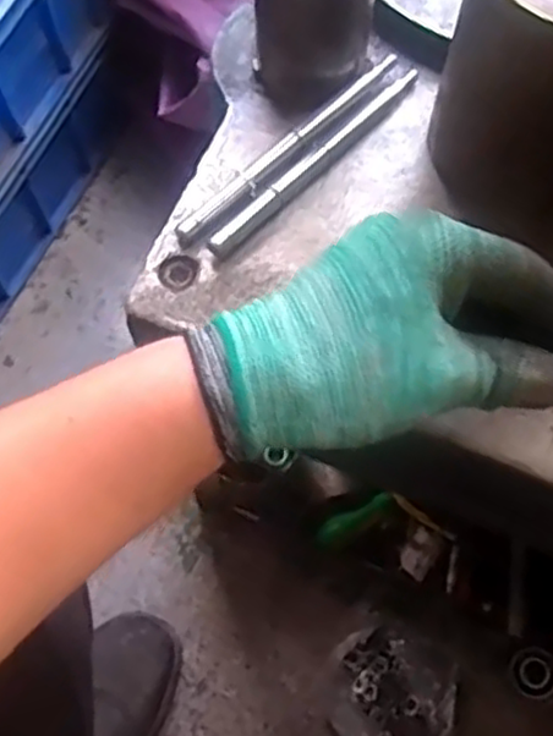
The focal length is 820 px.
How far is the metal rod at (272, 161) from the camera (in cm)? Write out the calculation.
Opposite edges: (178, 242), (397, 58)
Actual size ≈ 16.1 cm
Size in the image = √((397 − 178)² + (242 − 58)²) = 286 px
Distance = focal length × actual size / size in the image = 820 × 16.1 / 286 = 46.2 cm
